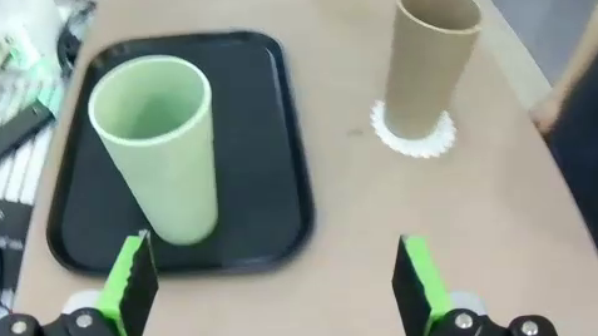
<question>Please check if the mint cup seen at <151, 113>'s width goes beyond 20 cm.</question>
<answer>No</answer>
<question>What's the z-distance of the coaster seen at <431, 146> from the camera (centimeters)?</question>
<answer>Approximately 47.5 cm.</answer>
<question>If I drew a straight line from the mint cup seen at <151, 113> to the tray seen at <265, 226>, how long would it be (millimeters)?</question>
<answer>Close to 151 mm.</answer>
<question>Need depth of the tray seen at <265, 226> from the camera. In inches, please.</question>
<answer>Depth: 16.3 in.</answer>
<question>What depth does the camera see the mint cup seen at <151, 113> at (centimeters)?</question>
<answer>About 36.4 cm.</answer>
